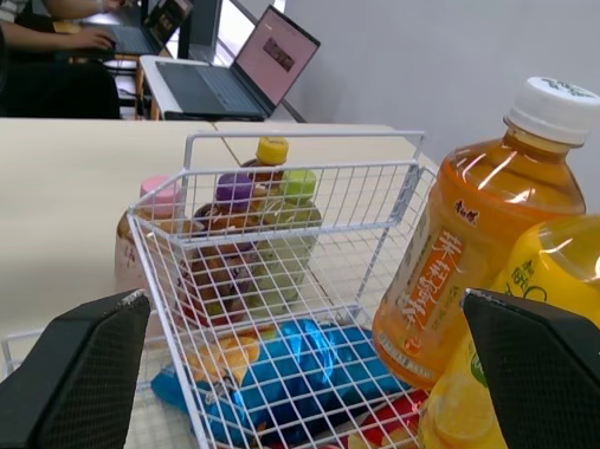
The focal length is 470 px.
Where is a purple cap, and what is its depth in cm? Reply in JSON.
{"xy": [239, 199], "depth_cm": 38.8}
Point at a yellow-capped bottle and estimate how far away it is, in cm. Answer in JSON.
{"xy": [586, 265], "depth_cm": 14.5}
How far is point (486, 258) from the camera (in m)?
0.20
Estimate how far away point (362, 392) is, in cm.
32.6
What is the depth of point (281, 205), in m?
0.40
